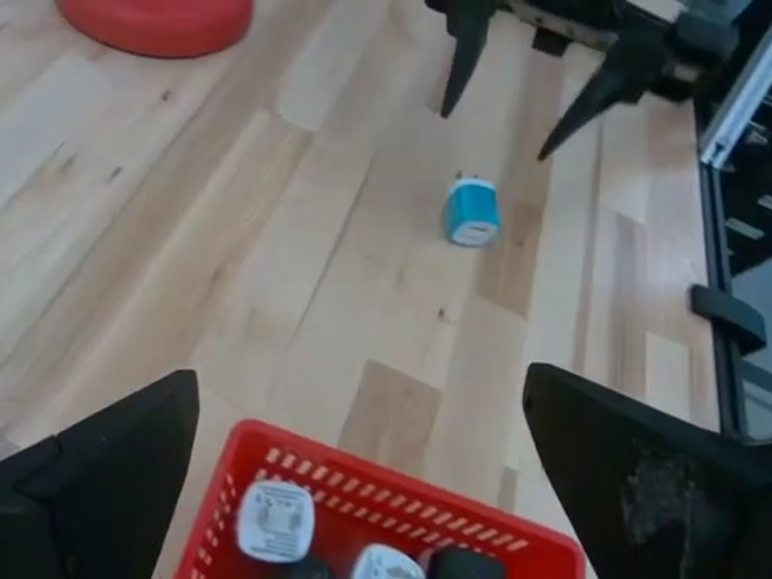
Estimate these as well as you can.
The horizontal and vertical correction to target the red slotted basket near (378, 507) is 0.6 in to the right and 4.2 in down.
For the fingertips to be even with the red slotted basket, the arm must advance 3.2 in.
